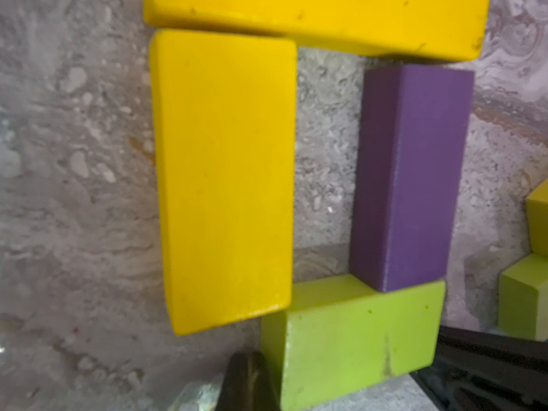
The true width of the short yellow block at (224, 79) is 3.0 centimeters.
The true width of the purple block at (417, 100) is 3.1 centimeters.
Tip to tip, the purple block at (417, 100) measures about 6.0 centimeters.
A ruler laid along the short yellow block at (224, 79) would read about 5.9 centimeters.
